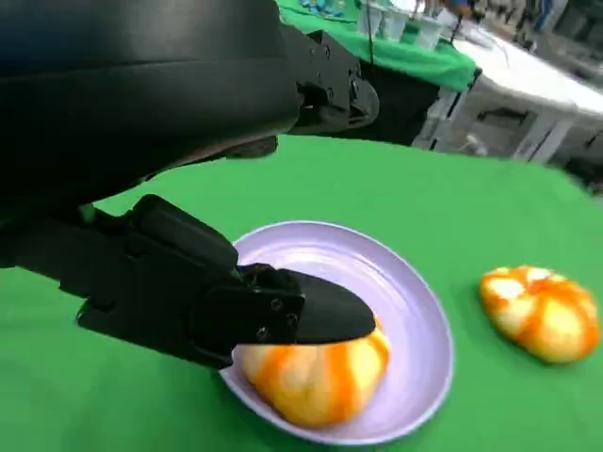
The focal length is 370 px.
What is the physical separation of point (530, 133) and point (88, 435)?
1.244 meters

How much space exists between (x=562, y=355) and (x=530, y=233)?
0.740 feet

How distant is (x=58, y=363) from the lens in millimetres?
230

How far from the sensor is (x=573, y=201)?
600 millimetres

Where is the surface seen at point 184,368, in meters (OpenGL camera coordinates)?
(-0.082, -0.095, -0.246)

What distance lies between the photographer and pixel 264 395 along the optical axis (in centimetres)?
22.6

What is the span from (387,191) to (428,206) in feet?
0.181

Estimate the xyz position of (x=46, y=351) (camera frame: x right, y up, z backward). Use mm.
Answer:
(-165, -80, -234)

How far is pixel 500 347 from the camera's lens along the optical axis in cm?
32.4

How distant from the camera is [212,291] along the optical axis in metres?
0.101

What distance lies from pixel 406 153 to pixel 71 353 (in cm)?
50.8

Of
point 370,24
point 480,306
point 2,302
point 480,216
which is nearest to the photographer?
point 2,302

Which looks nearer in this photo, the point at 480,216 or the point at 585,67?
the point at 480,216

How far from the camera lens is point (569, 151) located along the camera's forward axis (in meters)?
3.078

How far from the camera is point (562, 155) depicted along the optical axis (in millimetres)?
2999

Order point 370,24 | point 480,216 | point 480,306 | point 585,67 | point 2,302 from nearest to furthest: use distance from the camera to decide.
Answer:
point 2,302, point 480,306, point 480,216, point 370,24, point 585,67

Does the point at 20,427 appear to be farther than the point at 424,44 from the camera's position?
No

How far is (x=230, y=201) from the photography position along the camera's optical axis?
15.54 inches

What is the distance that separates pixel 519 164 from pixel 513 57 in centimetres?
77.8

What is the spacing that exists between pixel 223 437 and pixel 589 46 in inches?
129.71

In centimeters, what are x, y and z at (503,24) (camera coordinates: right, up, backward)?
(219.5, 228.0, -408.9)

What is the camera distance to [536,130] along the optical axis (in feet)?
3.510

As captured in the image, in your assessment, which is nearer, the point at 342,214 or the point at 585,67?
the point at 342,214
